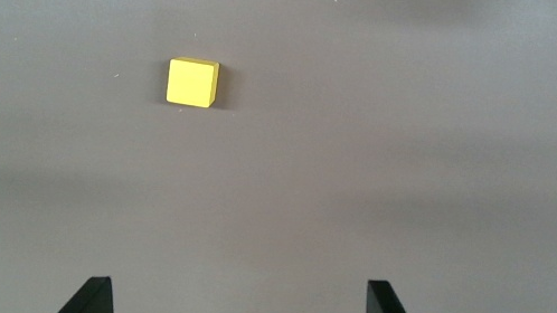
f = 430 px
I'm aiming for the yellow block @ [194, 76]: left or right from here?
For the yellow block @ [194, 76], it's left.
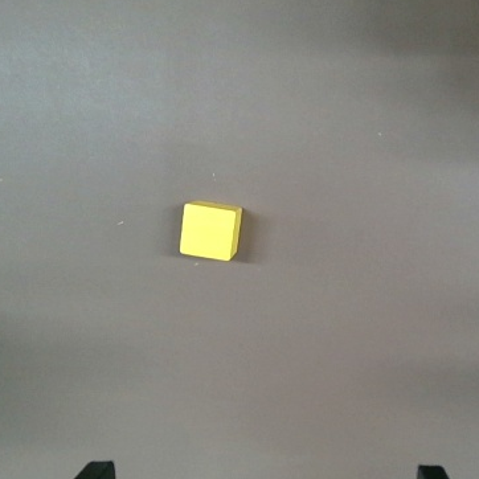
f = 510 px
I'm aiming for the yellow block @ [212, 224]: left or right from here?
For the yellow block @ [212, 224], it's left.
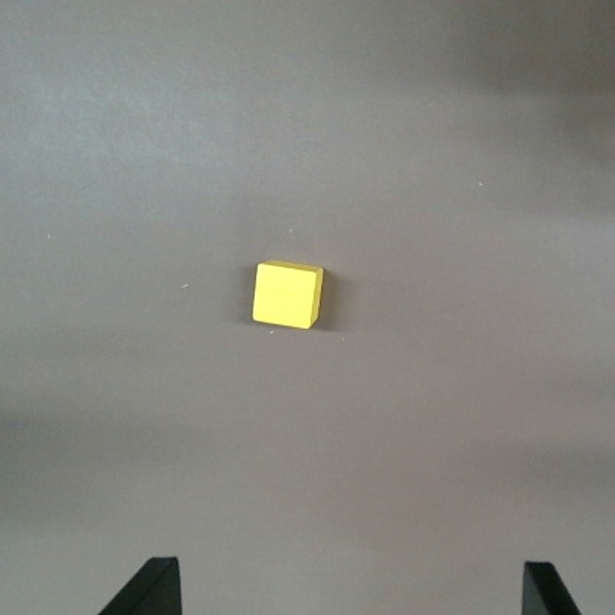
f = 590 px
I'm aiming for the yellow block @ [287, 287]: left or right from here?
For the yellow block @ [287, 287], it's left.
